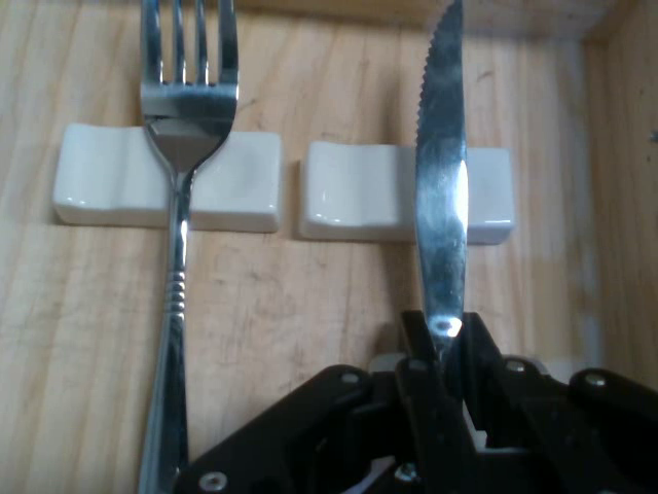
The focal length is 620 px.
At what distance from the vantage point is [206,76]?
0.21 meters

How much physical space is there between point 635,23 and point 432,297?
14.3 cm

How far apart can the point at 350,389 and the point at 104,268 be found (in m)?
0.12

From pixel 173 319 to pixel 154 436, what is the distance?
0.116 ft

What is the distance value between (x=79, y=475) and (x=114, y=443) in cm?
1.3

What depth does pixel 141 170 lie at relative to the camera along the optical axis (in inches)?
8.19

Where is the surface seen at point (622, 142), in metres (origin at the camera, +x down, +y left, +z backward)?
(-0.038, -0.108, -0.232)

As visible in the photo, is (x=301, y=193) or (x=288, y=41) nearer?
(x=301, y=193)

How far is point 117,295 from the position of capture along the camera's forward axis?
21.0 cm

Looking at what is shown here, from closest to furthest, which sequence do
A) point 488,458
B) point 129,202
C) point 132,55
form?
point 488,458 < point 129,202 < point 132,55

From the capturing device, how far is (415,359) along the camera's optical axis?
0.14 metres

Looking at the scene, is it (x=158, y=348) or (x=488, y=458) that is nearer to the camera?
(x=488, y=458)

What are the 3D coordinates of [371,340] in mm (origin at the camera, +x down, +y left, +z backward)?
(32, -14, -213)

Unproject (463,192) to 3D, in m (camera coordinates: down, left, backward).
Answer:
(-0.016, -0.039, -0.181)

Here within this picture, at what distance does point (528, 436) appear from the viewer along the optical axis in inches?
4.42

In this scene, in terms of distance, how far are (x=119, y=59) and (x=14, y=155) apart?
5.3 centimetres

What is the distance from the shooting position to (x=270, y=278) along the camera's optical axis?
217mm

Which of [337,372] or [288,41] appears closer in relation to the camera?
[337,372]

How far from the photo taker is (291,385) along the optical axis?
20.6 cm

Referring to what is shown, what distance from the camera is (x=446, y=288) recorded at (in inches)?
6.94

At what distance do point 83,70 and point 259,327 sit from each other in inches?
4.70

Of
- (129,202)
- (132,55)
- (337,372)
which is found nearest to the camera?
(337,372)

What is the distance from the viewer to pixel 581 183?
23.9 cm
